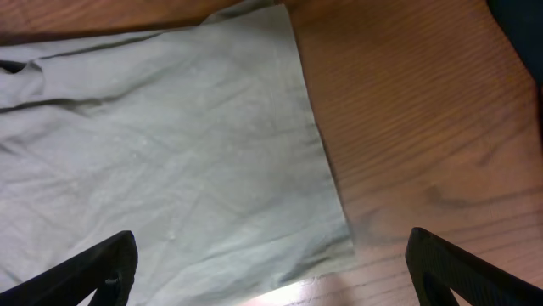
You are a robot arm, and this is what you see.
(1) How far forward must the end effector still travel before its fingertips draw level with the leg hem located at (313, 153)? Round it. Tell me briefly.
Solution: 16 cm.
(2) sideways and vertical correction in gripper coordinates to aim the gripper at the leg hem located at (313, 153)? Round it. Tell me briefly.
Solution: The gripper should go 4 cm right and 3 cm down.
